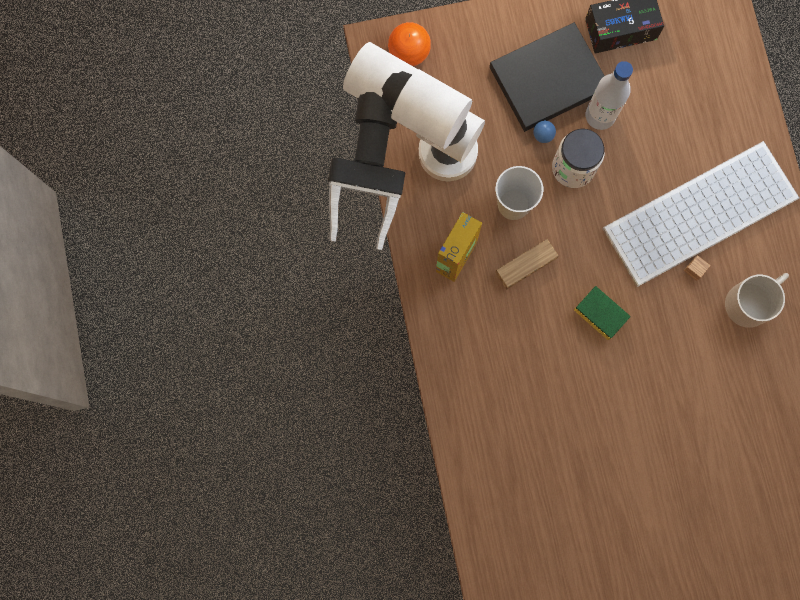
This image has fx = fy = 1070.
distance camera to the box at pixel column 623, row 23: 6.7 feet
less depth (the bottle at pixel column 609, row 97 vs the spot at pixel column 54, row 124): the bottle at pixel column 609, row 97
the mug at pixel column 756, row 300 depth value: 6.6 feet
